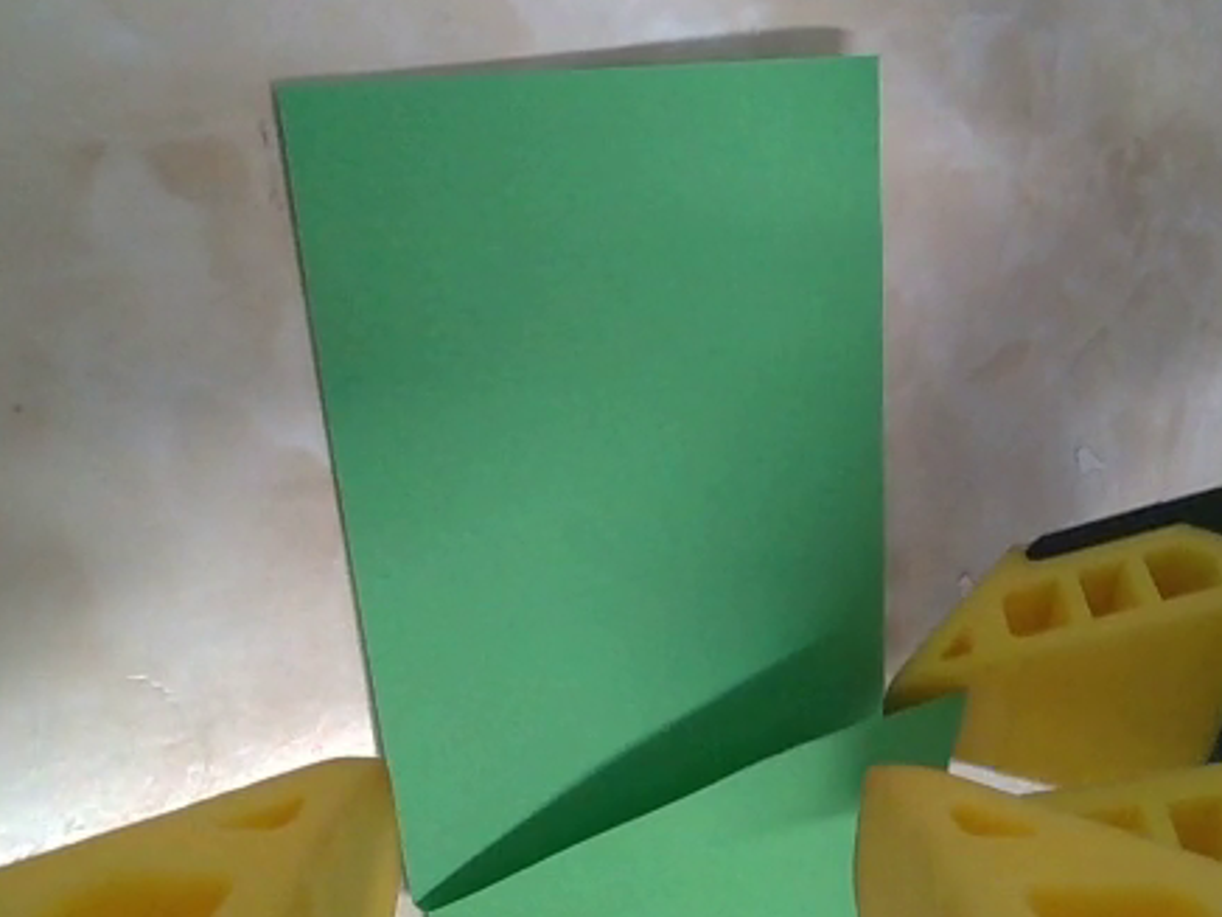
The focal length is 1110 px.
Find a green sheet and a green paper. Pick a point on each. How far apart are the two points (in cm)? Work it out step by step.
Green sheet: pixel (595, 281), depth: about 15.0 cm
Green paper: pixel (713, 904), depth: about 17.7 cm
Offset across the image: about 9.8 cm
Depth offset = 17.7 - 15.0 = 2.7 cm
Distance = sqrt(offset across the image^2 + depth offset^2) = sqrt(9.8^2 + 2.7^2) = 10.2 cm
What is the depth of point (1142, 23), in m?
0.247
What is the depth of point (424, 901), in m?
0.146
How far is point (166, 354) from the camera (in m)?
0.114
